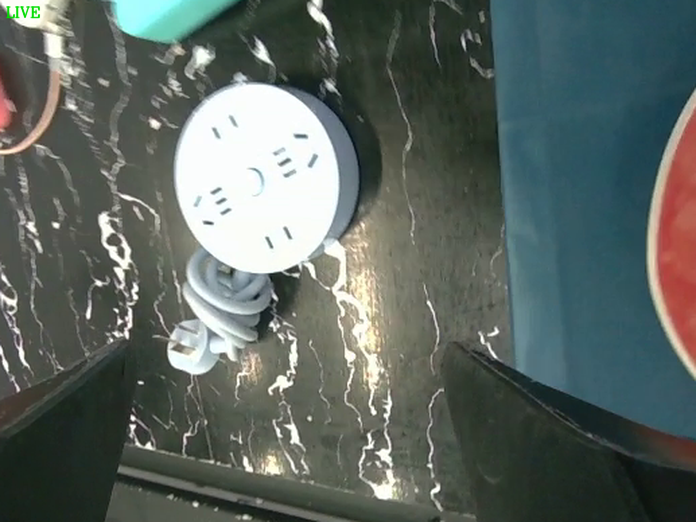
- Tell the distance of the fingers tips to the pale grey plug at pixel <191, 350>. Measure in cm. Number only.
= 20.4
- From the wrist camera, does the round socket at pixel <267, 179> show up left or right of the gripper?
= left
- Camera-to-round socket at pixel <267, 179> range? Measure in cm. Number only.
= 27.7
